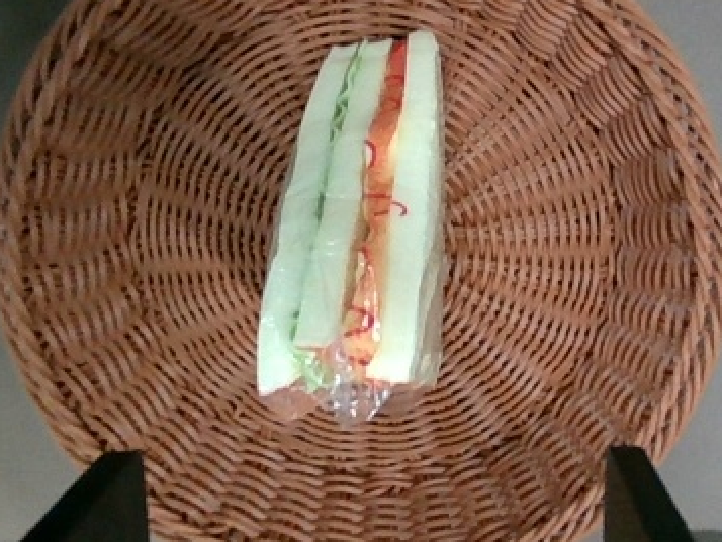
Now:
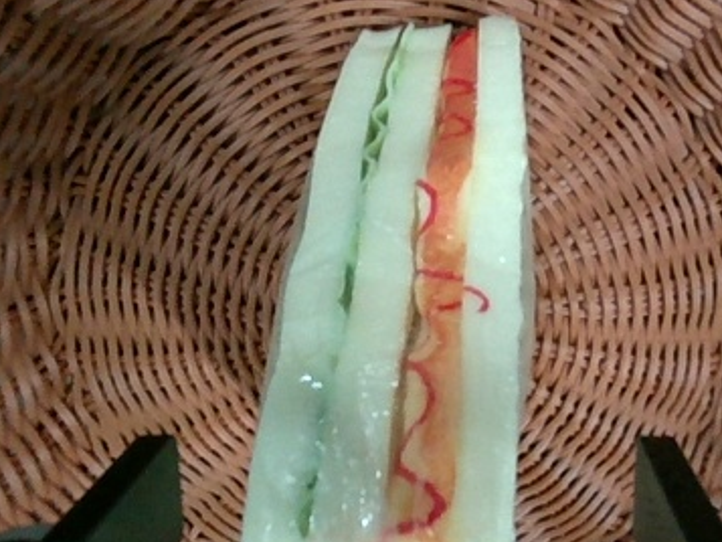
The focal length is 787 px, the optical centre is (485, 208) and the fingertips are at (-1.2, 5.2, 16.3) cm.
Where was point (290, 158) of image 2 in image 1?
[290, 137]
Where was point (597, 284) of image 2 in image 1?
[508, 215]
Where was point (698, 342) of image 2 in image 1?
[589, 256]
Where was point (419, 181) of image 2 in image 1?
[365, 140]
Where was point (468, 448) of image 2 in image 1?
[390, 291]
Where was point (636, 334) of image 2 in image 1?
[540, 251]
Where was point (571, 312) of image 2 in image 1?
[491, 236]
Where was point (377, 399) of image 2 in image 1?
[336, 268]
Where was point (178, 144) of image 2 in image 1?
[213, 132]
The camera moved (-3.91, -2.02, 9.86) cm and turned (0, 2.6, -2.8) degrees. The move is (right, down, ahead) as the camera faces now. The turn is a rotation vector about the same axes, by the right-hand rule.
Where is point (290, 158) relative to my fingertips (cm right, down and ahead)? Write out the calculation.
Match in image 1: (290, 137)
Lens distortion: small
With the camera's turn undone = (290, 137) rotated by (0, -2.6, 2.8) degrees = (255, 126)
Disparity in x = 255 − 290 = -35 px
Pixels from centre = 255 − 485 = -230 px
Depth = (focal length × move right − pixels from centre × move ahead) ÷ disparity = (787 × (-3.91) − (-230) × 9.86) ÷ (-35) = (-3077.17 − (-2267.8)) ÷ (-35) = -809.37 ÷ (-35) = 23.1 cm
Right of the camera = (x − centre x) × depth ÷ focal length = (290 − 485) × 23.1 ÷ 787 = -5.7 cm
Down from the camera = (y − centre y) × depth ÷ focal length = (158 − 208) × 23.1 ÷ 787 = -1.5 cm
From the fingertips = (right, down, depth) − fingertips = (-5.7, -1.5, 23.1) − (-1.2, 5.2, 16.3) = (-4.5, -6.7, 6.8) cm
Between the fingers? no
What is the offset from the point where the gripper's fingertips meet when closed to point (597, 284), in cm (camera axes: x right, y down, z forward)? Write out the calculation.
Match in image 1: (508, 215)
Lens distortion: small
With the camera's turn undone = (508, 215) rotated by (0, -2.6, 2.8) degrees = (472, 215)
Disparity in x = 472 − 597 = -125 px
Pixels from centre = 472 − 485 = -13 px
Depth = (focal length × move right − pixels from centre × move ahead) ÷ disparity = (787 × (-3.91) − (-13) × 9.86) ÷ (-125) = (-3077.17 − (-128.18)) ÷ (-125) = -2948.99 ÷ (-125) = 23.6 cm
Right of the camera = (x − centre x) × depth ÷ focal length = (597 − 485) × 23.6 ÷ 787 = 3.4 cm
Down from the camera = (y − centre y) × depth ÷ focal length = (284 − 208) × 23.6 ÷ 787 = 2.3 cm
From the fingertips = (right, down, depth) − fingertips = (3.4, 2.3, 23.6) − (-1.2, 5.2, 16.3) = (4.6, -2.9, 7.3) cm
Between the fingers? no
